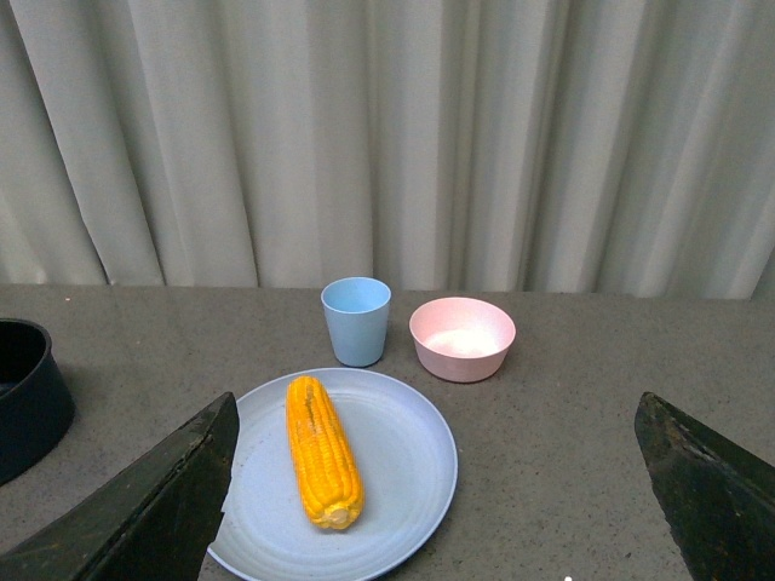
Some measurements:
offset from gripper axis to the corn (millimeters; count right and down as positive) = -58, +229
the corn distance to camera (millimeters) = 373
